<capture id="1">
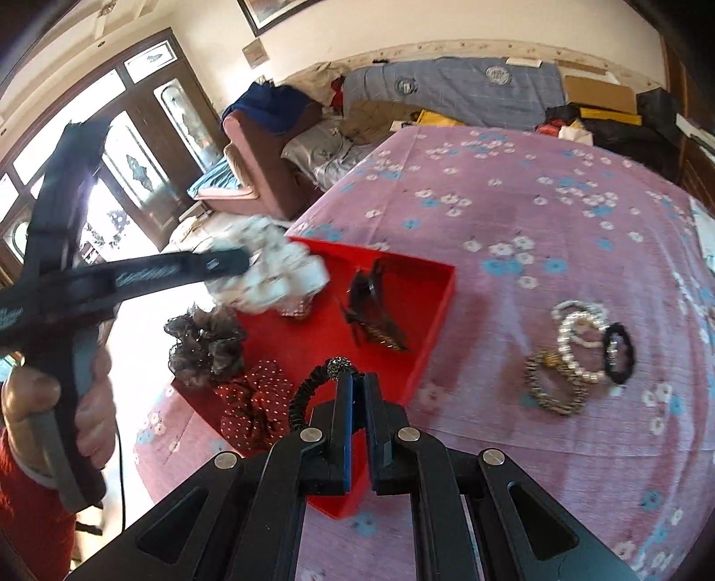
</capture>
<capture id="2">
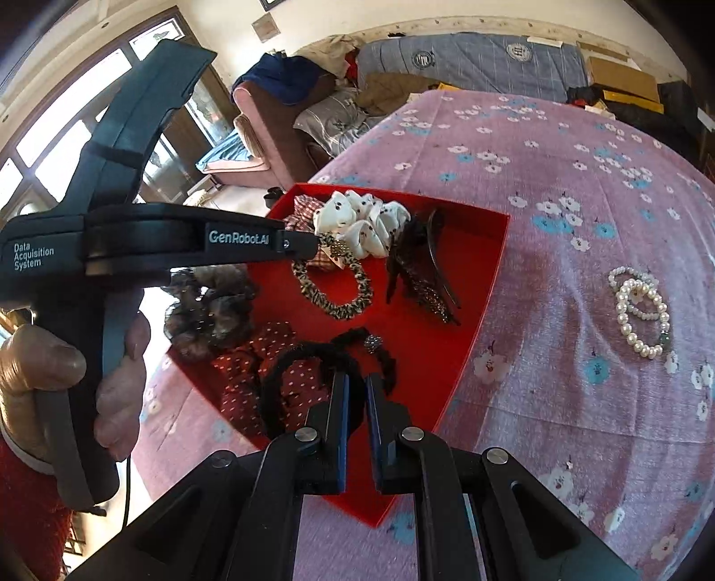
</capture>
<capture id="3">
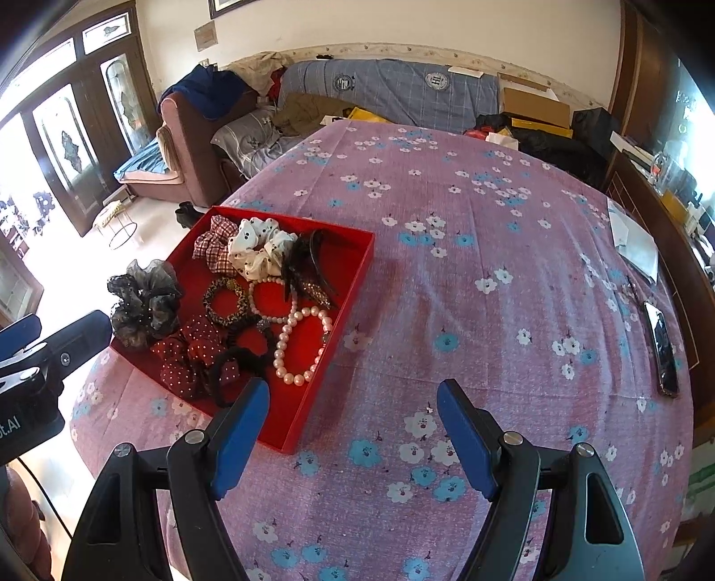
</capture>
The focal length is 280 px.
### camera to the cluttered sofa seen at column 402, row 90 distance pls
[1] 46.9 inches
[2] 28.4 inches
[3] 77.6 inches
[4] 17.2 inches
1

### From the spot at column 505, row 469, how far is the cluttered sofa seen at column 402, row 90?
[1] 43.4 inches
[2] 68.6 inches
2

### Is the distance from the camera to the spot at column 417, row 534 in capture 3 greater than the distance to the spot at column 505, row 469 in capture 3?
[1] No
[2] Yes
2

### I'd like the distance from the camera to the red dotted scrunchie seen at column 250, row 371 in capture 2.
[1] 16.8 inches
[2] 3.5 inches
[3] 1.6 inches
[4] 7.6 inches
4

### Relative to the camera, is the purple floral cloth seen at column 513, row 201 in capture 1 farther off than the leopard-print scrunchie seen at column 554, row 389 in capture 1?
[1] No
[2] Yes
2

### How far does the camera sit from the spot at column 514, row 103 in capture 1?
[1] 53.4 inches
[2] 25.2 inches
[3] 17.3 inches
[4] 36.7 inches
4

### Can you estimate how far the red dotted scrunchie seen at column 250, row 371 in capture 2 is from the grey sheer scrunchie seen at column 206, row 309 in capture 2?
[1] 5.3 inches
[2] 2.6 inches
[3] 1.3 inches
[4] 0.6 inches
2

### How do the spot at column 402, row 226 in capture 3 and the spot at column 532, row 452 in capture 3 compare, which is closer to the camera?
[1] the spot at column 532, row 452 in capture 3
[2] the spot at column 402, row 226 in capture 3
1

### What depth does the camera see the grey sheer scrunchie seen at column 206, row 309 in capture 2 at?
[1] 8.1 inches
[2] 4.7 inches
1

